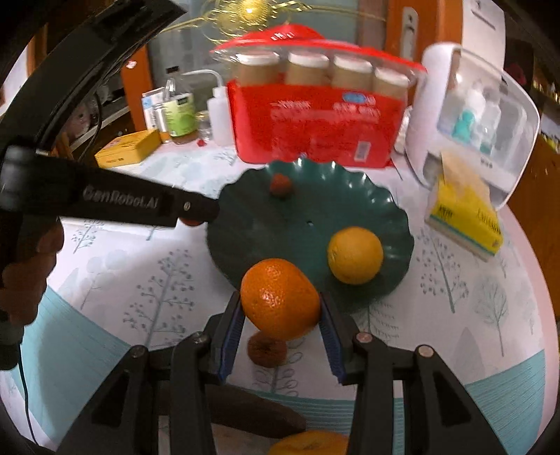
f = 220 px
Question: Of the surface at x=215, y=236 and the small brown fruit at x=266, y=351, is the latter farther from the camera?
(a) Yes (b) No
Answer: b

Question: Of the orange tangerine at x=280, y=299 and the dark green scalloped plate at x=266, y=227, is the latter farther from the camera?
(a) No (b) Yes
Answer: b

Question: Of the surface at x=192, y=117 and the small brown-red fruit at x=279, y=184, is the latter farther from the camera?
(a) Yes (b) No
Answer: b

Question: Of the surface at x=138, y=88 and the surface at x=145, y=242, is the latter farther from the camera?
(a) Yes (b) No
Answer: b

Question: Of the surface at x=177, y=246 and the surface at x=217, y=387, is the latter farther from the camera?
(a) Yes (b) No
Answer: b

Question: does the camera sit more than 10 centimetres from the surface at x=240, y=234
(a) No (b) Yes
Answer: b

Question: Can you estimate how far the small brown fruit at x=266, y=351 is from the orange tangerine at x=280, y=299?
(a) 7.8 centimetres (b) 3.7 centimetres
Answer: a

